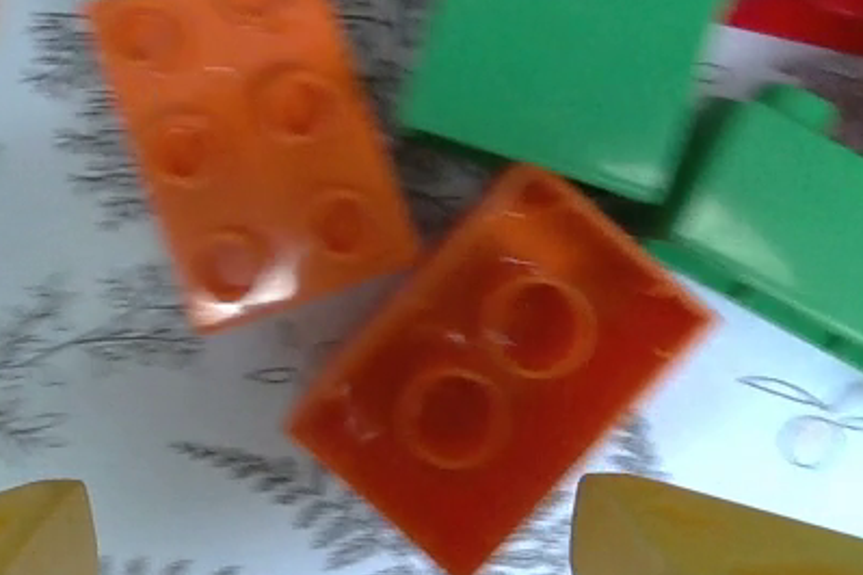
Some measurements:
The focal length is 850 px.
From the camera's view, which way should the darker orange brick seen at (494, 368) not be slid if it is meant to get closer to the lighter orange brick seen at (247, 130) sideways: right or left? Answer: right
To drag the lighter orange brick seen at (247, 130) away from the centre of the photo, which way should it be pulled, left or right? Answer: left
